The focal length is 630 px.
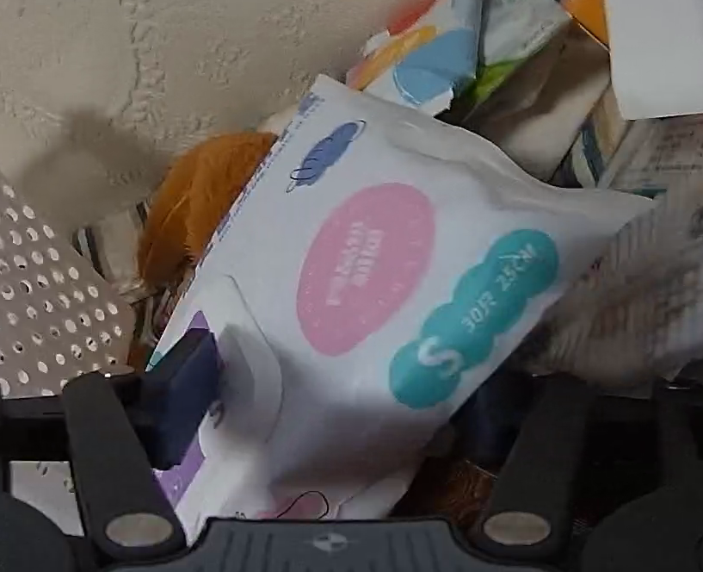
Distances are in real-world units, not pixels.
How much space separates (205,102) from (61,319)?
0.140 meters

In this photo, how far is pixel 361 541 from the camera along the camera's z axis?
0.062 meters

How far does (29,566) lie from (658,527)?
61mm

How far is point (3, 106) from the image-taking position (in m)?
0.360

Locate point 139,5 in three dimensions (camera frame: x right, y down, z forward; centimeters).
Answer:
(-11.1, -14.3, 30.0)

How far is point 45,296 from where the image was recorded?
302 mm

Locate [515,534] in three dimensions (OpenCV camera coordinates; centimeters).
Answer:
(1.7, 2.6, 6.2)

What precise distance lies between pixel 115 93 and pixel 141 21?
0.171 feet

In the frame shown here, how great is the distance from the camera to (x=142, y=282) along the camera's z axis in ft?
1.282

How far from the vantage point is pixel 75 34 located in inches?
12.50

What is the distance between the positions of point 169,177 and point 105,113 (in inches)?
2.39

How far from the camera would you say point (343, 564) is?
0.058 m

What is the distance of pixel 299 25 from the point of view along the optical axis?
296 millimetres

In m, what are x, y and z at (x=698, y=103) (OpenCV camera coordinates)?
(0.058, -0.028, 0.093)

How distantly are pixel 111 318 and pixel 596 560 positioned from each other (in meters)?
0.326

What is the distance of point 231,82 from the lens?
32.5 cm

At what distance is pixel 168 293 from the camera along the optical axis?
1.230 ft

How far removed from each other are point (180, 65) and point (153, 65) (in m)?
0.016
